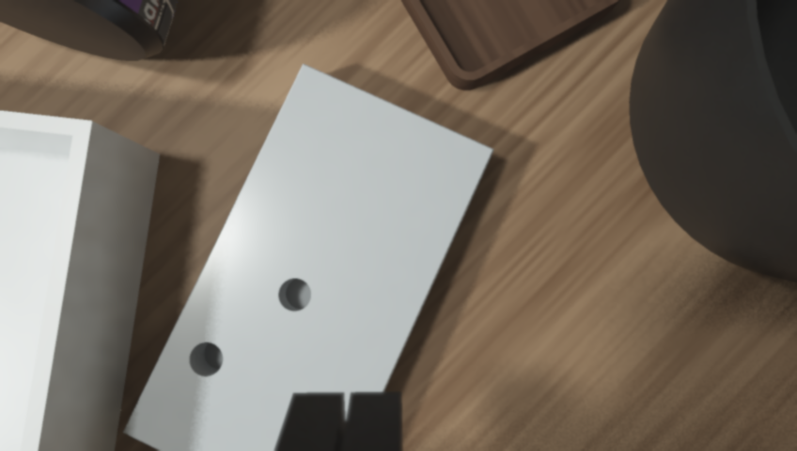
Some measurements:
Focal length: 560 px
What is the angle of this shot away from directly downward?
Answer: 5 degrees
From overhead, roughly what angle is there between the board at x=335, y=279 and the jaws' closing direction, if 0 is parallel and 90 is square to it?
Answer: 65 degrees
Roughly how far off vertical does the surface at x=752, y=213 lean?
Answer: 6 degrees
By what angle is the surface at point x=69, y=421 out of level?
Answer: 90 degrees
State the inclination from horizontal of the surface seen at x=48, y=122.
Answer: 0 degrees
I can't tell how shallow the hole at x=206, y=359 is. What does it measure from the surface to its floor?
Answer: 1.3 centimetres
